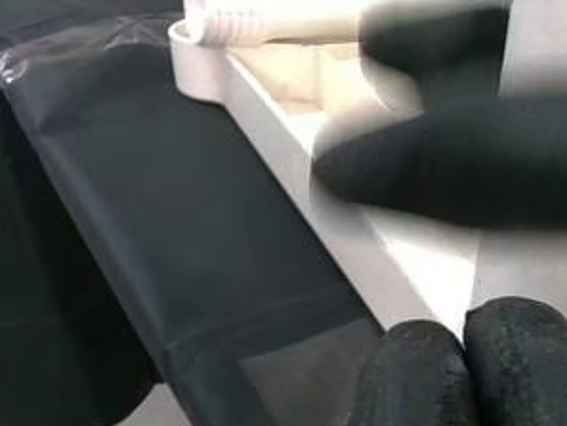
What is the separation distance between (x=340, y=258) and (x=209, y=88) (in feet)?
0.58

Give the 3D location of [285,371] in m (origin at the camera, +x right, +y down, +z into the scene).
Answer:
(0.002, 0.055, 0.270)

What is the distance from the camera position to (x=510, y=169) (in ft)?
0.39

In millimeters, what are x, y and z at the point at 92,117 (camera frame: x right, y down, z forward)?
(-101, -51, 448)

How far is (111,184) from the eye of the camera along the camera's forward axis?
1.273 ft

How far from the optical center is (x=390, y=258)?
261 millimetres

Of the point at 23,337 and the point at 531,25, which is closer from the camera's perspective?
the point at 531,25

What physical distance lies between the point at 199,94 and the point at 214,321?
7.78 inches

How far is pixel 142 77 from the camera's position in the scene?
48.5 cm

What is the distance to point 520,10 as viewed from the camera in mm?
139

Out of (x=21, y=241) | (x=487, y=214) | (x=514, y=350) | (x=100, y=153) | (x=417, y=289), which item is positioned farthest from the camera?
(x=21, y=241)

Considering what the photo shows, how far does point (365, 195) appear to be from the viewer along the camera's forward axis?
132 mm

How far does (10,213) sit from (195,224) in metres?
0.45

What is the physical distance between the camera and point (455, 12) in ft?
0.59

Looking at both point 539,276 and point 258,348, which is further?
point 258,348

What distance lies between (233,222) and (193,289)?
50mm

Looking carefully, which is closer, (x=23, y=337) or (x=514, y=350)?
(x=514, y=350)

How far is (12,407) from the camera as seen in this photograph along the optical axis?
0.86 metres

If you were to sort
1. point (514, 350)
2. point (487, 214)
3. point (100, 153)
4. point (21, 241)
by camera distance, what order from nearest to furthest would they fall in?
point (514, 350), point (487, 214), point (100, 153), point (21, 241)

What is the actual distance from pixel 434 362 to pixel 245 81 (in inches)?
13.41

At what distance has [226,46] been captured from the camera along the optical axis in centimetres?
43.6

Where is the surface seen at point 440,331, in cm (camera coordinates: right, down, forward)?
(1.8, 1.3, 8.6)

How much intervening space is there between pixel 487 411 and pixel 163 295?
248 millimetres
